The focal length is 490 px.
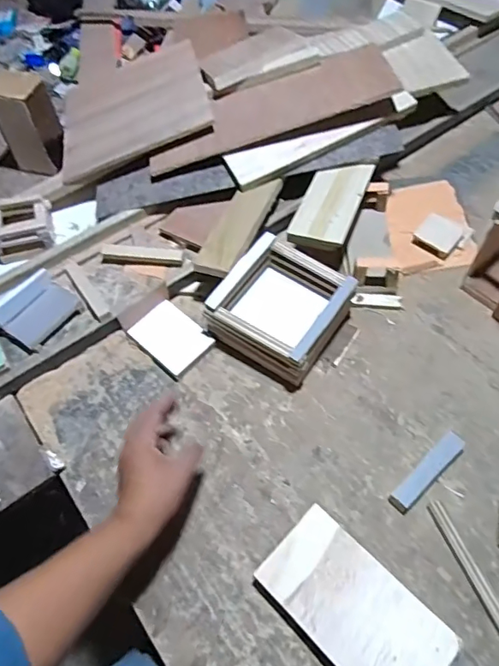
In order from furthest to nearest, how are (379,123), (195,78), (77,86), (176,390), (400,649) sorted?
1. (77,86)
2. (195,78)
3. (379,123)
4. (176,390)
5. (400,649)

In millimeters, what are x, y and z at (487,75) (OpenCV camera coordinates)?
(437, -472, 908)

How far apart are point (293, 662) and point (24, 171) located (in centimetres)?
81.5

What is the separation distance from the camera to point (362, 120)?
720 millimetres

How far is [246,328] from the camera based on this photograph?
60.4 centimetres

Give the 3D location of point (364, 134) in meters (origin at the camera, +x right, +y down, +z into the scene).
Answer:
(0.169, -0.293, 0.725)

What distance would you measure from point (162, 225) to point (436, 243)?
0.404 meters

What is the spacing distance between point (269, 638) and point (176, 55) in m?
0.899

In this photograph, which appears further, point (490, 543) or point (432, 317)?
point (432, 317)

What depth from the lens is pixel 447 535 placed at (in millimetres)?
528

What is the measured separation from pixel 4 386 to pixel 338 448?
419 mm

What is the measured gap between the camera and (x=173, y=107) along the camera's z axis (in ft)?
2.547

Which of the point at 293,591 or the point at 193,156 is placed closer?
the point at 293,591

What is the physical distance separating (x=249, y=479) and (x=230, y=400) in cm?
10.1

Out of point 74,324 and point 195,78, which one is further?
point 195,78

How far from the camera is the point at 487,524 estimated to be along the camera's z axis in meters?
0.533

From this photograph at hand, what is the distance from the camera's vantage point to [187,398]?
0.618 m

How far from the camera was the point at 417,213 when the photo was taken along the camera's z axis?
74.8 cm

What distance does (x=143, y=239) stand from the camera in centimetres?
73.2

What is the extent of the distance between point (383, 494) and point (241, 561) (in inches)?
6.68

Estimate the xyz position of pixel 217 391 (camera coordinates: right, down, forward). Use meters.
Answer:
(-0.041, 0.074, 0.626)

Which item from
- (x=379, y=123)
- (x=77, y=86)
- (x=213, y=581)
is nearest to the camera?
(x=213, y=581)

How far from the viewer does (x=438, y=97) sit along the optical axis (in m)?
0.852
